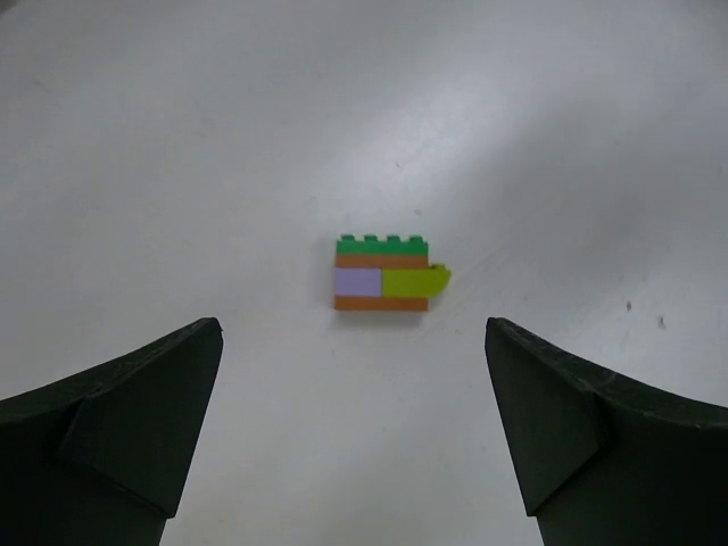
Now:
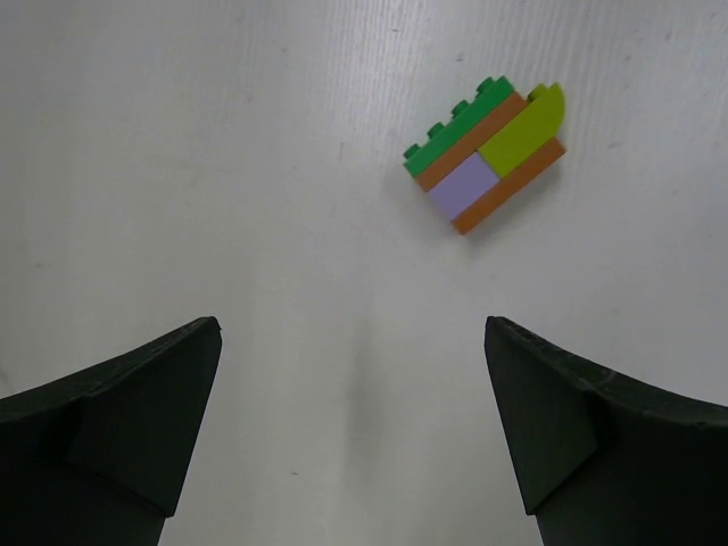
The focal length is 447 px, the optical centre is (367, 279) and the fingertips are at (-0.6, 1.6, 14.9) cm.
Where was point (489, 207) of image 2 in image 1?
[363, 306]
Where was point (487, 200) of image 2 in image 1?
[365, 301]
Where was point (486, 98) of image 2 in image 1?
[409, 245]
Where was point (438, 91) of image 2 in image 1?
[390, 217]
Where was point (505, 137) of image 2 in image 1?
[402, 275]
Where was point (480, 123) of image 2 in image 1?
[395, 256]
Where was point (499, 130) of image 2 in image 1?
[402, 269]
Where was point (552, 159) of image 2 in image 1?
[417, 309]
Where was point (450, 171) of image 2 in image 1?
[357, 267]
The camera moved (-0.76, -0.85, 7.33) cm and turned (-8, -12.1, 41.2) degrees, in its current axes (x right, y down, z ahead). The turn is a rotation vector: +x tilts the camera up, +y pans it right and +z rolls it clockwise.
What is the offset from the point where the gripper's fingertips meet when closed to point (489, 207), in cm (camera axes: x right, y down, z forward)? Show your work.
Match in image 1: (363, 306)
Lens distortion: small
Corrected for the turn = (363, 306) rotated by (8, 12.1, -41.2) degrees = (448, 211)
Shift in x = 448 - 489 = -41 px
Pixels from centre = 448 - 367 = 81 px
Depth = (focal length · move right - pixels from centre · move ahead) / shift = (447 · (-0.76) - 81 · 7.33) / (-41) = (-339.72 - 593.73) / (-41) = -933.45 / (-41) = 22.8 cm
Right of the camera = (x - centre x) · depth / focal length = (489 - 367) · 22.8 / 447 = 6.2 cm
Down from the camera = (y - centre y) · depth / focal length = (207 - 279) · 22.8 / 447 = -3.7 cm
Offset = (right, down, depth) - fingertips = (6.2, -3.7, 22.8) - (-0.6, 1.6, 14.9) = (6.8, -5.3, 7.9) cm
Would closing now pinch that exact spot? no
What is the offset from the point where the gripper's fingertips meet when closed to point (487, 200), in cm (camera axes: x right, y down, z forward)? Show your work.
Match in image 1: (365, 301)
Lens distortion: small
Corrected for the turn = (365, 301) rotated by (8, 12.1, -41.2) degrees = (446, 206)
Shift in x = 446 - 487 = -41 px
Pixels from centre = 446 - 367 = 79 px
Depth = (focal length · move right - pixels from centre · move ahead) / shift = (447 · (-0.76) - 79 · 7.33) / (-41) = (-339.72 - 579.07) / (-41) = -918.79 / (-41) = 22.4 cm
Right of the camera = (x - centre x) · depth / focal length = (487 - 367) · 22.4 / 447 = 6.0 cm
Down from the camera = (y - centre y) · depth / focal length = (200 - 279) · 22.4 / 447 = -4.0 cm
Offset = (right, down, depth) - fingertips = (6.0, -4.0, 22.4) - (-0.6, 1.6, 14.9) = (6.6, -5.6, 7.5) cm
Would closing now pinch that exact spot? no
